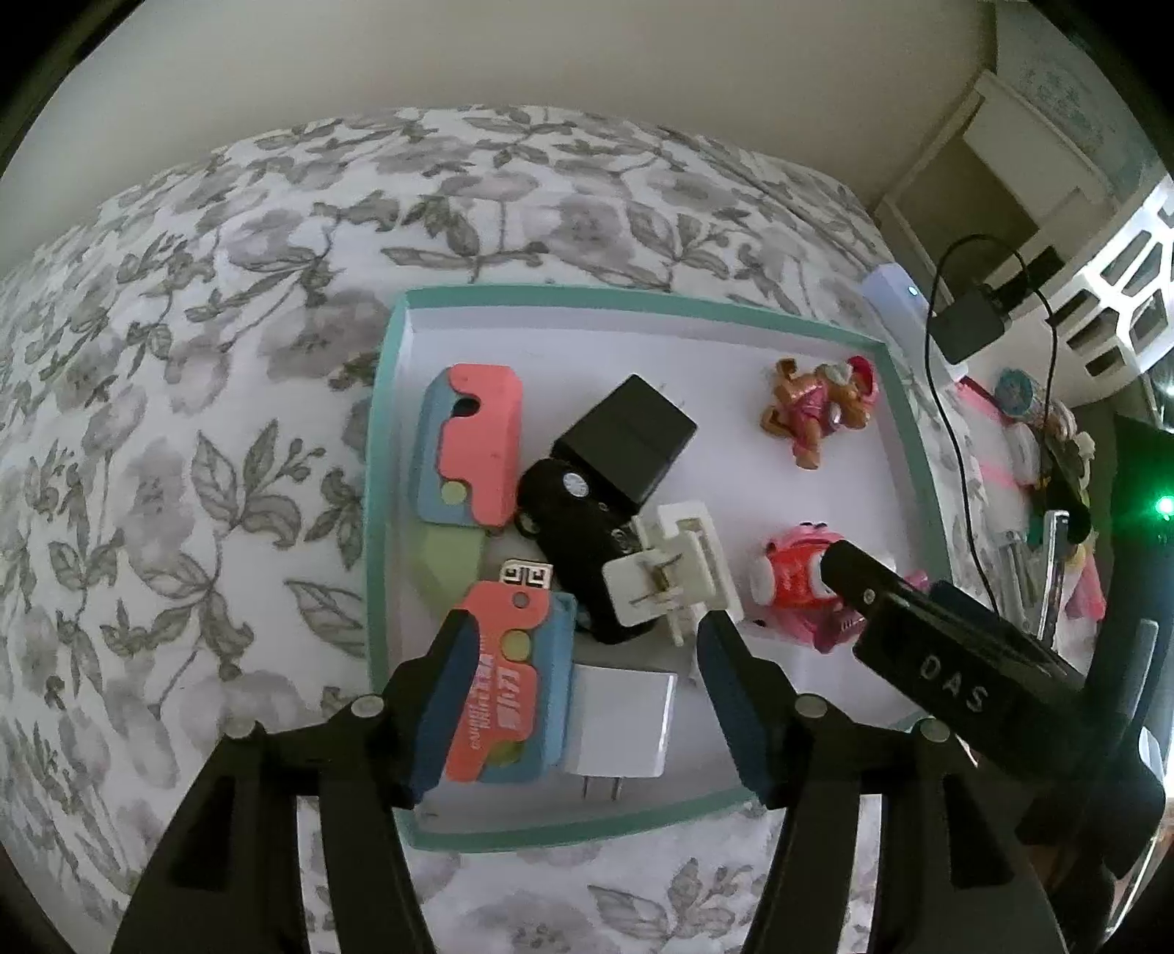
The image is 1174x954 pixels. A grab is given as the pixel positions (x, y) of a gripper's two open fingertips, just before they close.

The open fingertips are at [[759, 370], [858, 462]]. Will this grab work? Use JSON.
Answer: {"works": true}

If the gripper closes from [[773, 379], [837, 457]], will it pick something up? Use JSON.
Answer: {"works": true}

